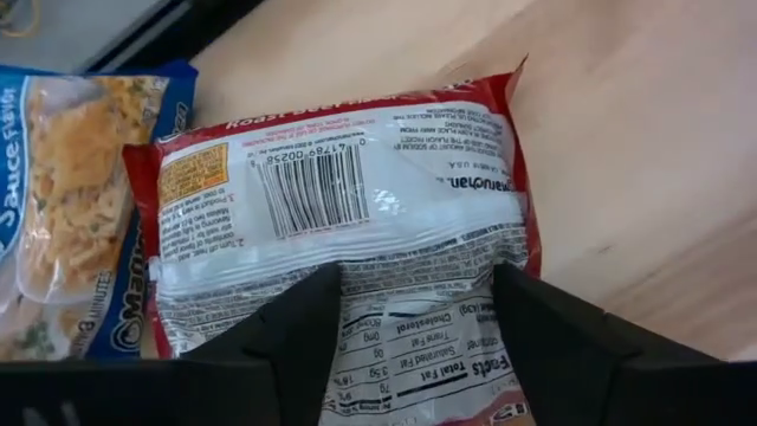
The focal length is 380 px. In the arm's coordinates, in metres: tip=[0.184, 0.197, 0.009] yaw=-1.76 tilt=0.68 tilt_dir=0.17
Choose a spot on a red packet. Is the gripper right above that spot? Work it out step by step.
Red packet: pixel (344, 213)
Going straight down, the gripper lands at: (417, 283)
Gap right in the image ≈ -0.018 m
Gap up in the image ≈ 0.019 m
Image right, in the arm's axes = (cos(yaw), sin(yaw)) = (cos(-1.76), sin(-1.76)) = (-0.188, -0.982)
Image up, in the arm's axes = (-sin(yaw), cos(yaw)) = (0.982, -0.188)
Move = gap right × image right + gap up × image up = -0.018 × (-0.188, -0.982) + 0.019 × (0.982, -0.188) = (0.022, 0.014) m
Target = tip + move = (0.184, 0.197) + (0.022, 0.014) = (0.206, 0.211) m
Length of the move = √(0.022² + 0.014²) = 0.026 m
Lined up (within 0.02 m)? 0.026 ≥ 0.02, so no
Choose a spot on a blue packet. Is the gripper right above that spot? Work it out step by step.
Blue packet: pixel (71, 191)
Going straight down, the gripper lands at: (417, 283)
Gap right in the image ≈ -0.133 m
Gap up in the image ≈ 0.039 m
Image right, in the arm's axes = (cos(yaw), sin(yaw)) = (cos(-1.76), sin(-1.76)) = (-0.188, -0.982)
Image up, in the arm's axes = (-sin(yaw), cos(yaw)) = (0.982, -0.188)
Move = gap right × image right + gap up × image up = -0.133 × (-0.188, -0.982) + 0.039 × (0.982, -0.188) = (0.063, 0.123) m
Target = tip + move = (0.184, 0.197) + (0.063, 0.123) = (0.247, 0.320) m
Length of the move = √(0.063² + 0.123²) = 0.138 m
Lined up (within 0.02 m)? 0.138 ≥ 0.02, so no
